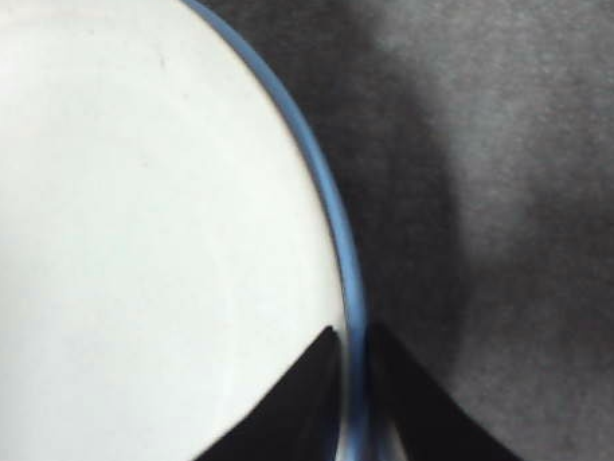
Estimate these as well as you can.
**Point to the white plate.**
[100, 241]

